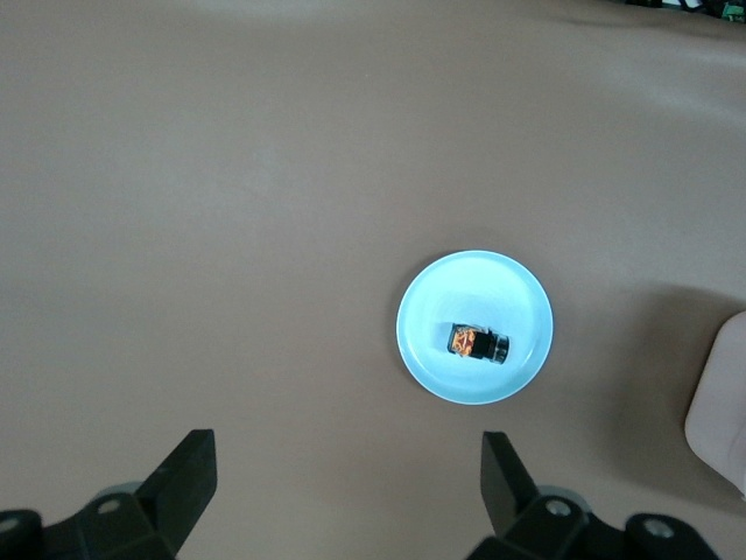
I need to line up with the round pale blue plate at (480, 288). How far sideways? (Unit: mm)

right: 136 mm

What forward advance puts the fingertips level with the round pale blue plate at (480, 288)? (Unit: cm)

38.7 cm

